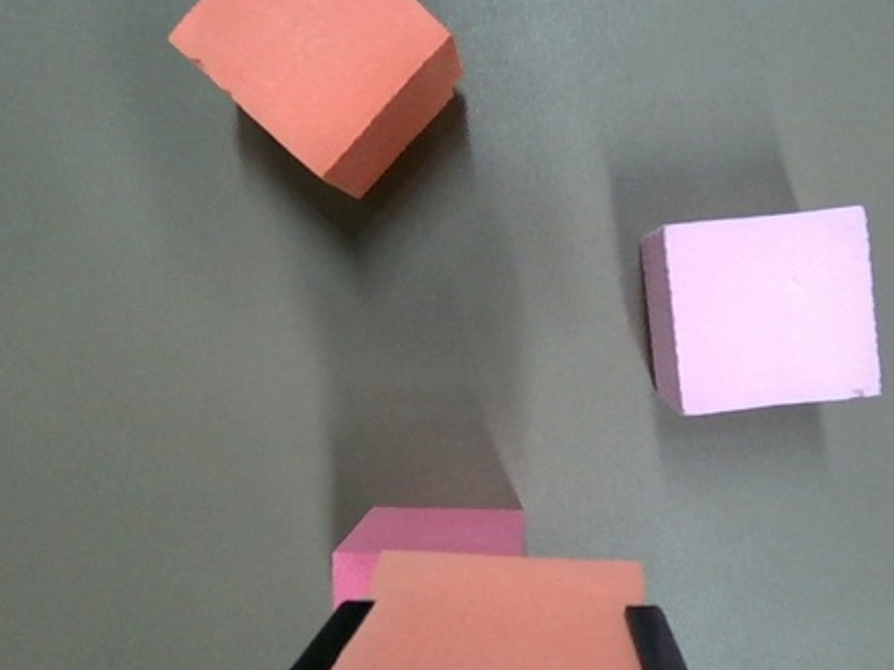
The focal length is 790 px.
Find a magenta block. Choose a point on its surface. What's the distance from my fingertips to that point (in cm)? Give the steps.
Where the fingertips would meet: pixel (500, 669), depth ≈ 16.4 cm
Magenta block: pixel (758, 300), depth ≈ 24.3 cm
Ahead = object depth − fingertip depth = 24.3 − 16.4 = 7.9 cm
Right of the fingertips ≈ 7.4 cm
Down from the fingertips ≈ -8.4 cm
Distance = √(ahead² + right² + down²) = √(7.9² + 7.4² + (-8.4)²) = 13.7 cm
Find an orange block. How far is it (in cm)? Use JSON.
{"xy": [320, 45], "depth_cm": 23.3}
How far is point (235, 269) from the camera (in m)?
0.298
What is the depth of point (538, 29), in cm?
29.2
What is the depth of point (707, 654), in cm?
31.5
